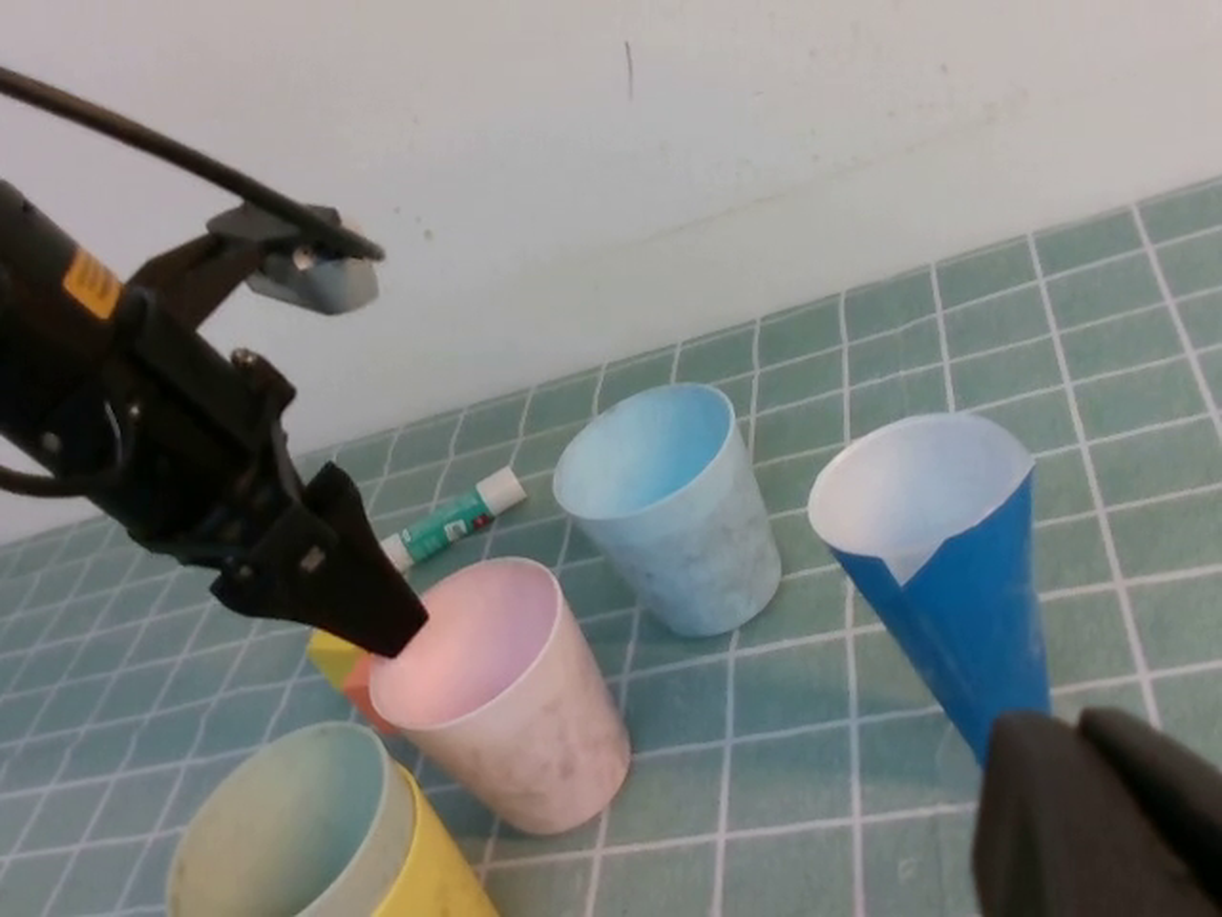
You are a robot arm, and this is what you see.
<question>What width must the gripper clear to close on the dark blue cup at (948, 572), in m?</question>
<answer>Width-wise, the dark blue cup at (948, 572) comes in at 0.050 meters.</answer>
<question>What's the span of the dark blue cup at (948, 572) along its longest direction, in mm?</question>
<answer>The physical length of the dark blue cup at (948, 572) comes to roughly 89 millimeters.</answer>
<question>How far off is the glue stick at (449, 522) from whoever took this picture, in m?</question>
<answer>Seen from the camera, the glue stick at (449, 522) lies at a depth of 0.634 meters.</answer>
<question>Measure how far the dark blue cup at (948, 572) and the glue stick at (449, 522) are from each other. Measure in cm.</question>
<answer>The estimated distance from the glue stick at (449, 522) to the dark blue cup at (948, 572) is 37.5 centimeters.</answer>
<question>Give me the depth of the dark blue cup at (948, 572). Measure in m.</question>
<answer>Seen from the camera, the dark blue cup at (948, 572) lies at a depth of 0.300 meters.</answer>
